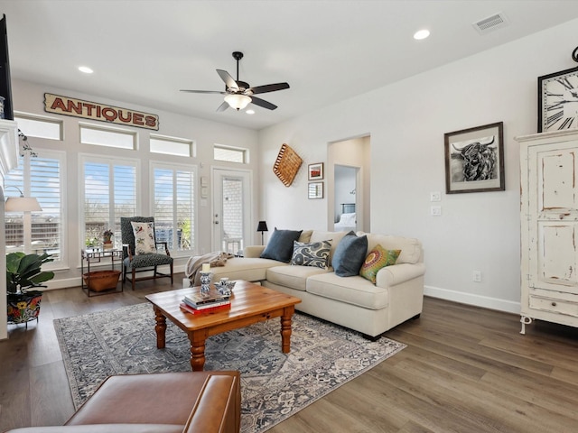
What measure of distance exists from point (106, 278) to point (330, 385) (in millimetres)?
3698

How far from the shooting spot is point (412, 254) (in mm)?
3039

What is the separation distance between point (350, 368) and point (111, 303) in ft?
10.1

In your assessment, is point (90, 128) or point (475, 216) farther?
point (90, 128)

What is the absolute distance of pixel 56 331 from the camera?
2871 millimetres

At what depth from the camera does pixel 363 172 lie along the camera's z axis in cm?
645

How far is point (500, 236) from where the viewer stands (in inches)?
134

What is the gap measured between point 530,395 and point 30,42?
5.37m

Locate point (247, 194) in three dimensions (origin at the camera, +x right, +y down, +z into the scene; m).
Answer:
(-0.90, -0.48, 6.71)

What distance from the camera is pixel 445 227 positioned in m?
3.88

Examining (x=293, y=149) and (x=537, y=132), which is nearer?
(x=537, y=132)

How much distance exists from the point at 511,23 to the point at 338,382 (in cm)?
363

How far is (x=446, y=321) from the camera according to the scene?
3084 millimetres

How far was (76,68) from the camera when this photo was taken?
154 inches

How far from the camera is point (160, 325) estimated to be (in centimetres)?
246

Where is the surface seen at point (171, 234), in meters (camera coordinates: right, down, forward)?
(-2.16, 0.32, 5.61)

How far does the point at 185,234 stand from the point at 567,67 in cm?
573

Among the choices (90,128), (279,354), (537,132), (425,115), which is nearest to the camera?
(279,354)

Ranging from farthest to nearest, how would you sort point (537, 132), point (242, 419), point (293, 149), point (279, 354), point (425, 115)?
point (293, 149) → point (425, 115) → point (537, 132) → point (279, 354) → point (242, 419)

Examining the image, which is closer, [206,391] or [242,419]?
[206,391]

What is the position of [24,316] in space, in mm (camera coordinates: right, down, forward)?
(-2549, 963, 2957)

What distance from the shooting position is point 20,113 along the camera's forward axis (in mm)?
4305

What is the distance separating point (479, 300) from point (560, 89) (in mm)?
2324
